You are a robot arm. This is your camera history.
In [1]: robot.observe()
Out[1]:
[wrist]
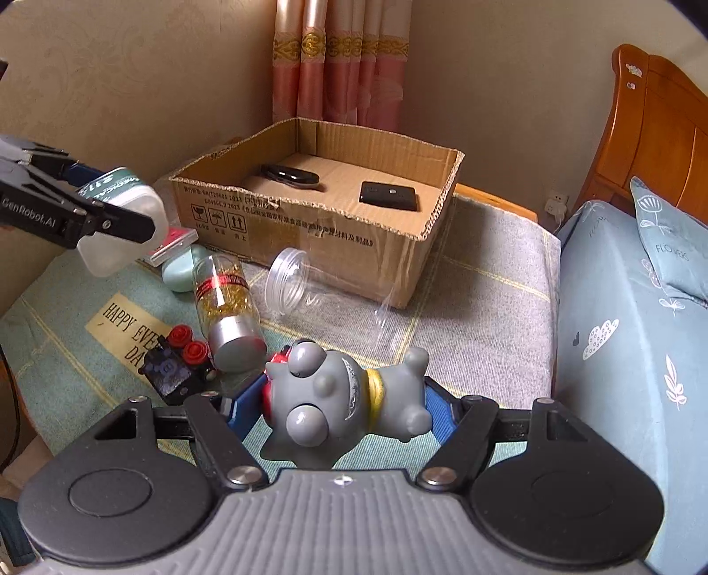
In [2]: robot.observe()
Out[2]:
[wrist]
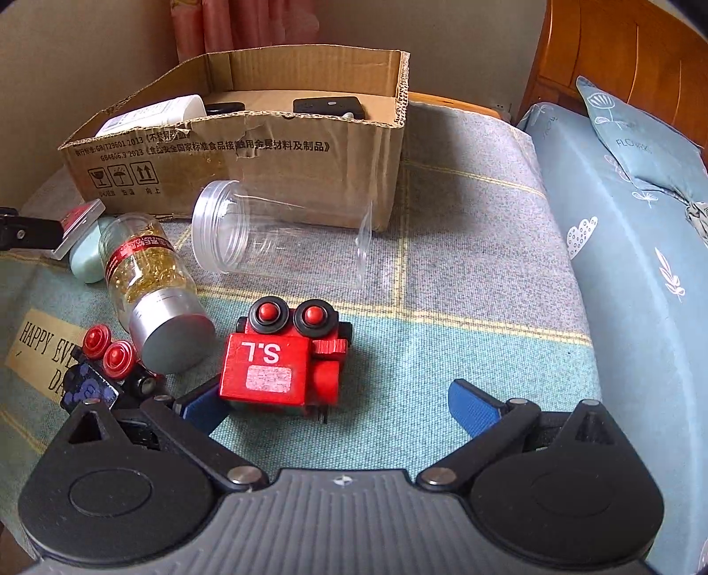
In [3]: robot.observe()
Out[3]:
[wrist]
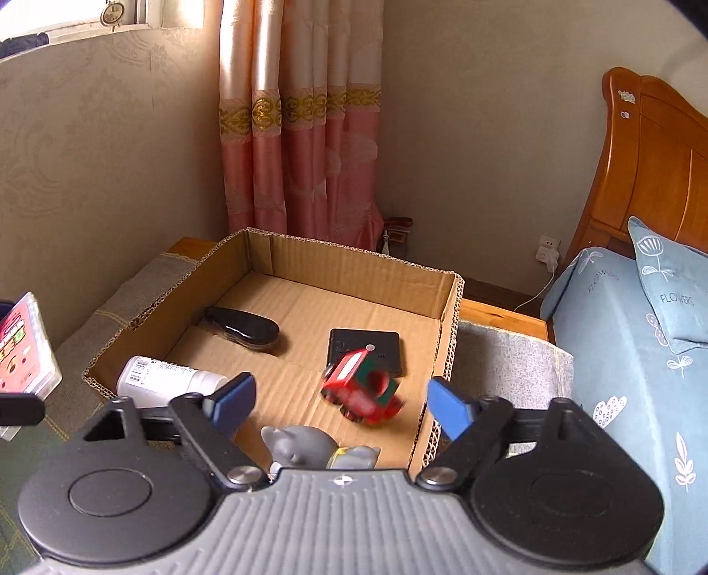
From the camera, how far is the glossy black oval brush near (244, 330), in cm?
30.6
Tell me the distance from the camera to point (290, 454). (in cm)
18.7
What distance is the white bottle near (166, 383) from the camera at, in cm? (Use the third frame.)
19.8
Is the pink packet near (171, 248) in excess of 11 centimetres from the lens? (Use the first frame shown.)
Yep.
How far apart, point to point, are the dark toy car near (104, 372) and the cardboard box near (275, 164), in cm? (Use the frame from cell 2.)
14.0
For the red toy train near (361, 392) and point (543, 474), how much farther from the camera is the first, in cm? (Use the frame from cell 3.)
17.1
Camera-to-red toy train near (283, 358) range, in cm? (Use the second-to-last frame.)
12.9
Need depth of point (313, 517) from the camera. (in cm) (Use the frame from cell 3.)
4.6
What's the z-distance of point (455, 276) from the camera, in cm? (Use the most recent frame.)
31.6
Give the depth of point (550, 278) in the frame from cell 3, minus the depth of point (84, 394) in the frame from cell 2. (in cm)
99.5
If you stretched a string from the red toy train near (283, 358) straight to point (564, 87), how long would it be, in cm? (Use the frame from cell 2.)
115.7
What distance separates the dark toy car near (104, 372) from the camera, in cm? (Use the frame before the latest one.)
12.3
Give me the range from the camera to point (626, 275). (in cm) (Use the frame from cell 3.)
68.0
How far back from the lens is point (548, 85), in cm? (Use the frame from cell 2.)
71.3
